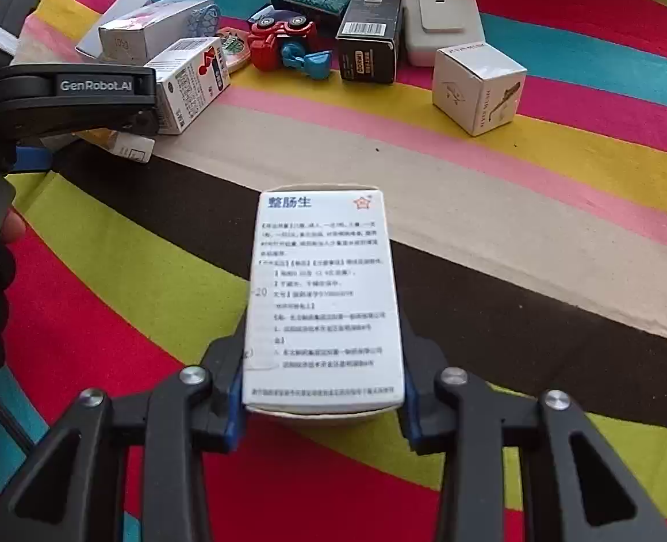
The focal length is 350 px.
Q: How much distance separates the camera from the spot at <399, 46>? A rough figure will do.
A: 0.21 m
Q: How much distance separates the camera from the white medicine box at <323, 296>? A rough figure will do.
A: 0.09 m
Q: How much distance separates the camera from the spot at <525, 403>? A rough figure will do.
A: 0.07 m
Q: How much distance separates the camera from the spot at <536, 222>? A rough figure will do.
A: 0.15 m
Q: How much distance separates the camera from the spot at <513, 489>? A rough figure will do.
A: 0.10 m
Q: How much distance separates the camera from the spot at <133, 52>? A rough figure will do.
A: 0.21 m
